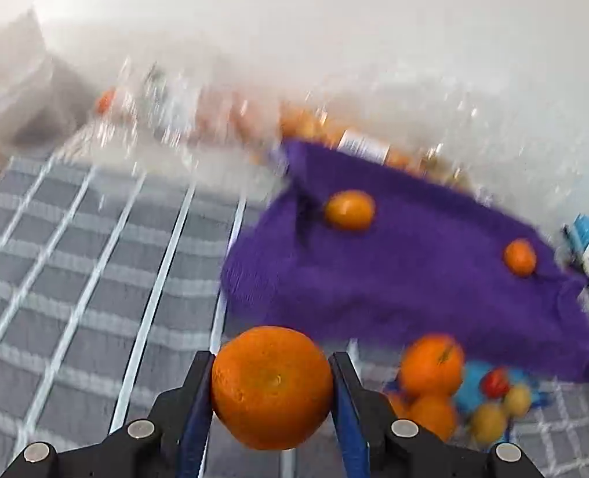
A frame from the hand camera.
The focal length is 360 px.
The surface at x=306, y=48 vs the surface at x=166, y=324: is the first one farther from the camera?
Yes.
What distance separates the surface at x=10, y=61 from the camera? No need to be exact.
About 29 centimeters.
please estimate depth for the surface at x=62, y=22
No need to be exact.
About 39 centimeters.
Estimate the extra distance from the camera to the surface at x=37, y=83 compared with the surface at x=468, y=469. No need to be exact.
About 28 centimeters.
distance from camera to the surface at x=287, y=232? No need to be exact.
About 23 centimeters.
